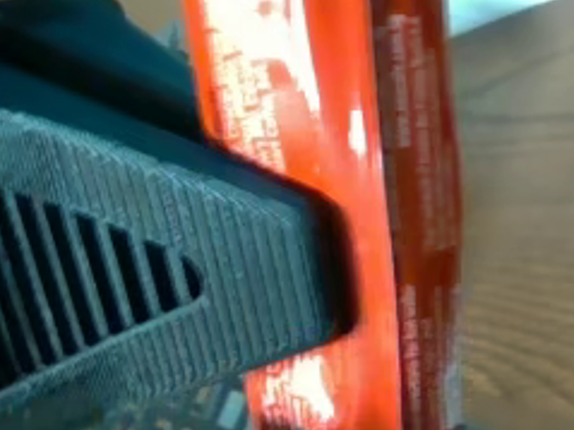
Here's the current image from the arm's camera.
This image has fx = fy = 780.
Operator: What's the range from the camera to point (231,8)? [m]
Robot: 0.076 m.
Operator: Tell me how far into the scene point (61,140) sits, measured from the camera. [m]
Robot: 0.085 m.
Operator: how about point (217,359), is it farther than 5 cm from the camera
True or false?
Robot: True.
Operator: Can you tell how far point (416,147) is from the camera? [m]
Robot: 0.074 m.
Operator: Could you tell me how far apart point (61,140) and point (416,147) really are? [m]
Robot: 0.038 m.
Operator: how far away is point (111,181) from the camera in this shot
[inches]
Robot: 3.3 in.
